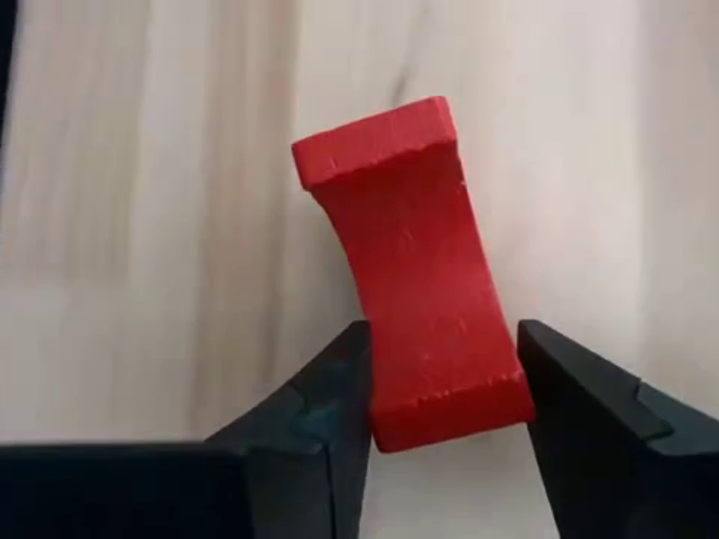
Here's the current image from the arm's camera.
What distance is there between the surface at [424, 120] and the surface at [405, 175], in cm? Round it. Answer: Around 1 cm.
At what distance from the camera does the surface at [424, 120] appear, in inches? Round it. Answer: Its depth is about 3 in.
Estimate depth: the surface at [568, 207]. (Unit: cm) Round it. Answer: 12 cm or so.
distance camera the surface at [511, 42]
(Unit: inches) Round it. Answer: The surface at [511, 42] sits about 5 in away.
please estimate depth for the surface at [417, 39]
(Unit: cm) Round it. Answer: Around 13 cm.
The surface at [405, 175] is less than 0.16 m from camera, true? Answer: yes
